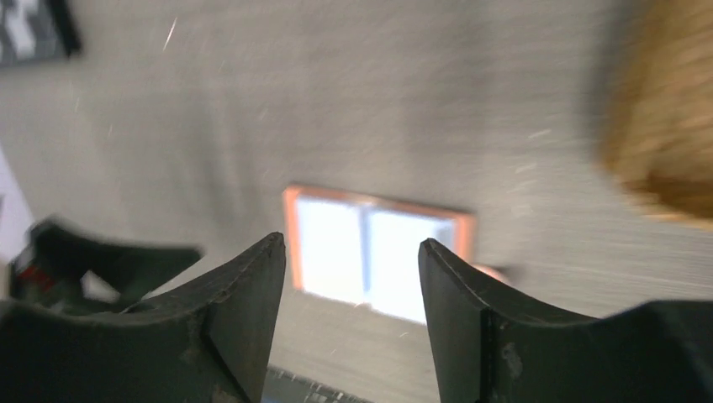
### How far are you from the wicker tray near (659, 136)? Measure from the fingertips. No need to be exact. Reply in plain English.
Straight-line range from the fingertips to the wicker tray near (659, 136): 0.18 metres.

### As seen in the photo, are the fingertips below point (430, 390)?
No.

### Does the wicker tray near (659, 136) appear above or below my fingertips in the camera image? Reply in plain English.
In the camera image, the wicker tray near (659, 136) is above the fingertips.

